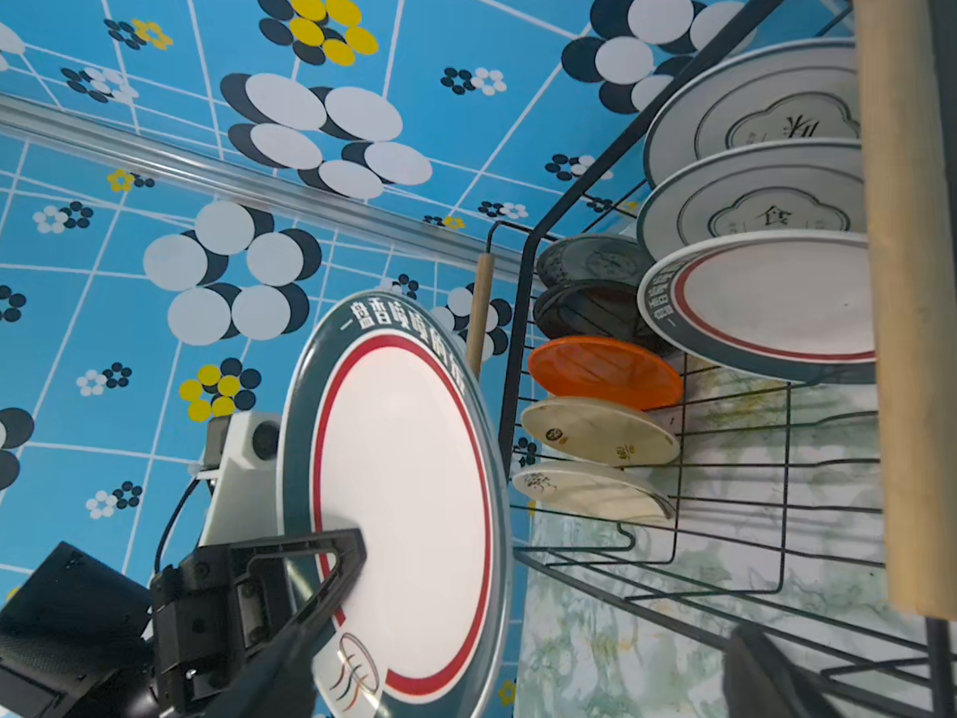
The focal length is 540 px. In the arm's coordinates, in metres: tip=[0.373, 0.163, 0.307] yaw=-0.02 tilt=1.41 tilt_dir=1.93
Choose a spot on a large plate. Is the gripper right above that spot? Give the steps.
Large plate: pixel (401, 514)
Spot straight below the gripper: (509, 655)
Error right in the image ~ -0.142 m
Error up in the image ~ 0.082 m
Image right, in the arm's axes = (cos(yaw), sin(yaw)) = (cos(-0.02), sin(-0.02)) = (1.000, -0.020)
Image up, in the arm's axes = (-sin(yaw), cos(yaw)) = (0.020, 1.000)
Move = error right * image right + error up * image up = -0.142 * (1.000, -0.020) + 0.082 * (0.020, 1.000) = (-0.140, 0.085) m
Goal = tip + move = (0.373, 0.163) + (-0.140, 0.085) = (0.233, 0.248) m
Length of the move = sqrt((-0.140)**2 + 0.085**2) = 0.164 m
Lined up (within 0.02 m)? 0.164 >= 0.02, so no
